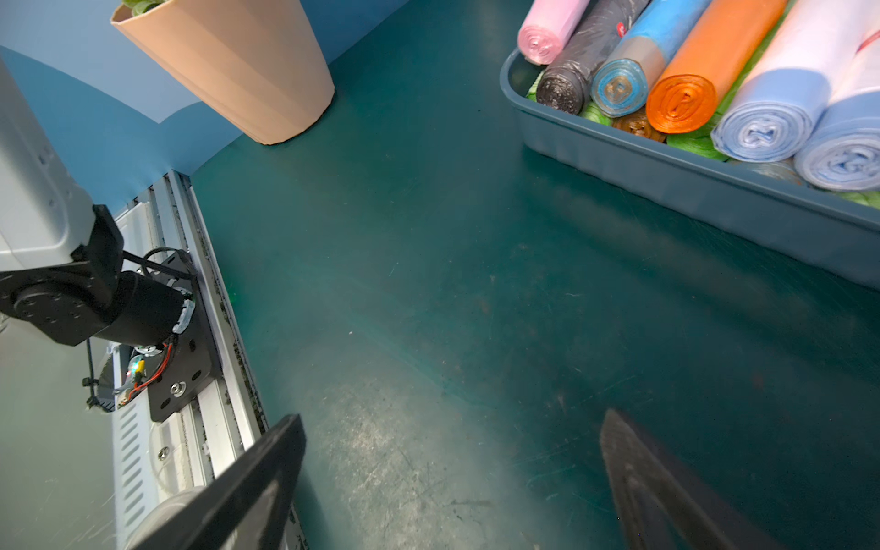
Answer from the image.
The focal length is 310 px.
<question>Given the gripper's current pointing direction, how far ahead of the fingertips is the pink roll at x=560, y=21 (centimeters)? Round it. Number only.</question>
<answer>26</answer>
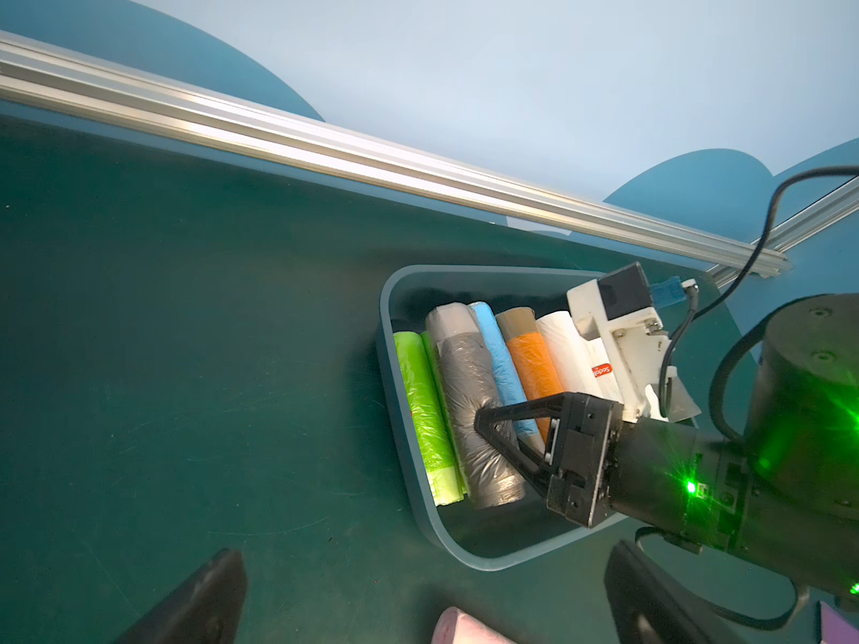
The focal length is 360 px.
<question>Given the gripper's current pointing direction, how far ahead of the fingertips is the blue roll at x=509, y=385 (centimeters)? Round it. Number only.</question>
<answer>19</answer>
